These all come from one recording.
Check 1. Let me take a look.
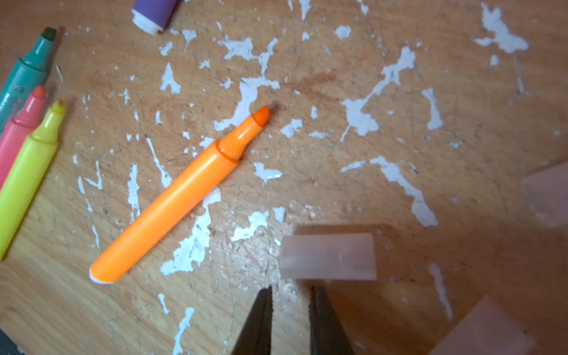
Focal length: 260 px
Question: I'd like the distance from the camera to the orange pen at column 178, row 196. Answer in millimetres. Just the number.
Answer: 123

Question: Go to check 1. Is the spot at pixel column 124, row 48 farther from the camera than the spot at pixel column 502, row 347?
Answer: Yep.

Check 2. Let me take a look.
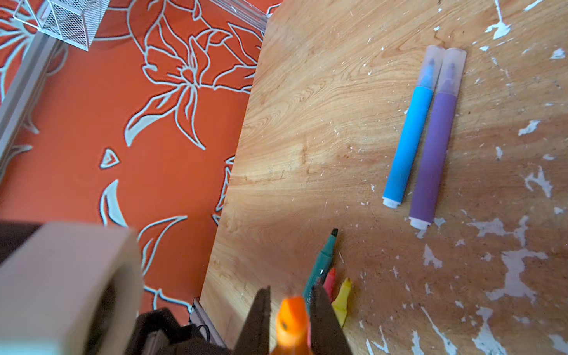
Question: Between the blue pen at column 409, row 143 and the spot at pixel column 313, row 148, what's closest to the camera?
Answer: blue pen at column 409, row 143

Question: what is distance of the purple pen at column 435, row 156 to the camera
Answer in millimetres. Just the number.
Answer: 192

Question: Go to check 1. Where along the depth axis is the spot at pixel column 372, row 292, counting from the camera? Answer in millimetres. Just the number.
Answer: 106

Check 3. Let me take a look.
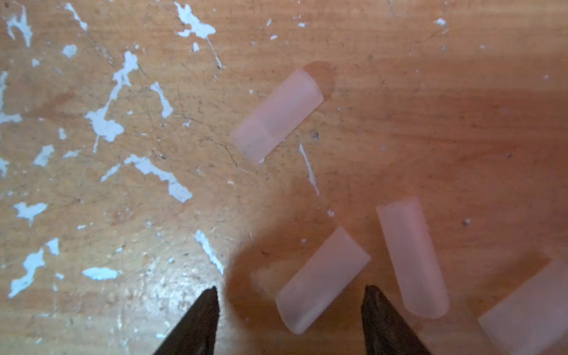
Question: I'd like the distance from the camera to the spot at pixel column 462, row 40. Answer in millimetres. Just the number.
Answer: 97

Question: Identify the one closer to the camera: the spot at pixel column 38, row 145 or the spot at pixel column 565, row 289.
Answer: spot at pixel column 565, row 289

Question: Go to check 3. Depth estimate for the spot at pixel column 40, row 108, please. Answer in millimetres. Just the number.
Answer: 114

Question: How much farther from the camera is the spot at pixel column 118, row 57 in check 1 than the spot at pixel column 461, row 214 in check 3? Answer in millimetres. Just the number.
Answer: 51

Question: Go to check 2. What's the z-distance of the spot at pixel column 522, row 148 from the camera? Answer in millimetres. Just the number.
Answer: 154

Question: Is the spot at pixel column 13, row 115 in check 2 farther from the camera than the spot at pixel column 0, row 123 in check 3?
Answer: Yep.

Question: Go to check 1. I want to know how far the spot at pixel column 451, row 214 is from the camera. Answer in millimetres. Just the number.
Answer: 95

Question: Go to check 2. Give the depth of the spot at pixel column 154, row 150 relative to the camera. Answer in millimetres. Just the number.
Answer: 616

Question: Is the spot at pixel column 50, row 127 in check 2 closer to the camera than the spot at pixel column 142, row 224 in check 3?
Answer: Nope.

